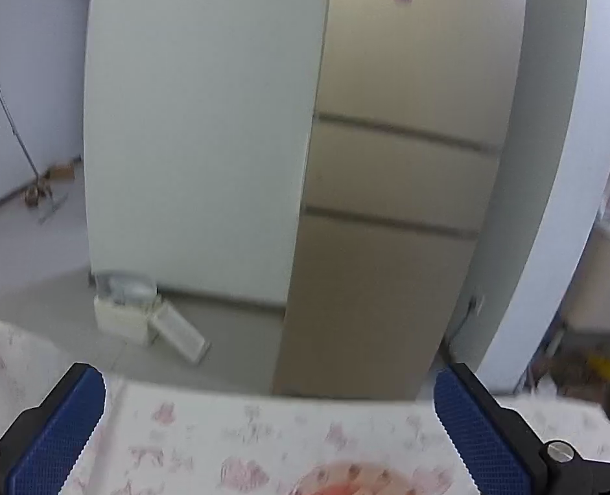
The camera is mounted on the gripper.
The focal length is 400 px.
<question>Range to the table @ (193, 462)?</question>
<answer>Somewhere near 337 millimetres.</answer>
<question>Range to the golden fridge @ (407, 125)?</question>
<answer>Somewhere near 935 millimetres.</answer>
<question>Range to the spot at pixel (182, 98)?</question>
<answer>Somewhere near 1382 millimetres.</answer>
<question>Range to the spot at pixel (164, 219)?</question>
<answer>Somewhere near 1601 millimetres.</answer>
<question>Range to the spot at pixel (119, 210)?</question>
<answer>Somewhere near 1583 millimetres.</answer>
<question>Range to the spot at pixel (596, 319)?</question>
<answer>Somewhere near 1282 millimetres.</answer>
